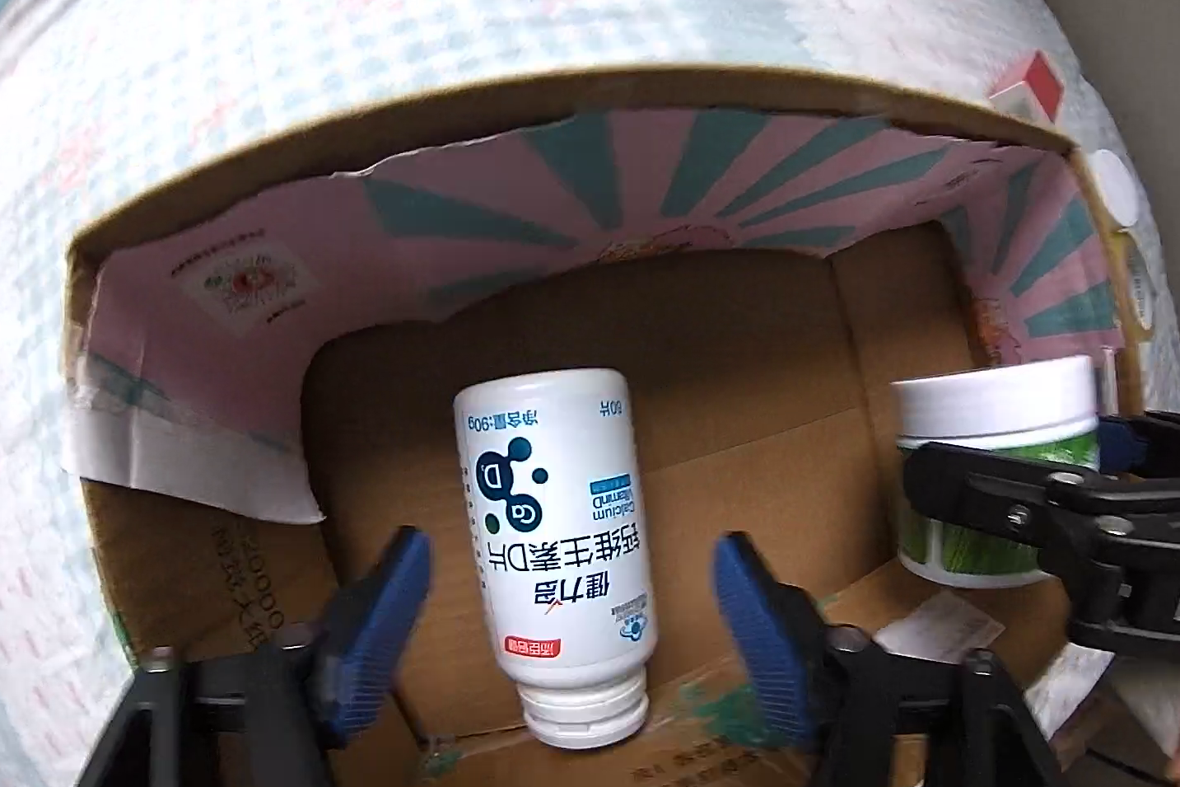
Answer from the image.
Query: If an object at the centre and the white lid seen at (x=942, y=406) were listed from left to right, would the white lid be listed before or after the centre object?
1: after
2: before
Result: 1
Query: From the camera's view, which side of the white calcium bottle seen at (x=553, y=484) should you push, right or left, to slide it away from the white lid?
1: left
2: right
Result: 2
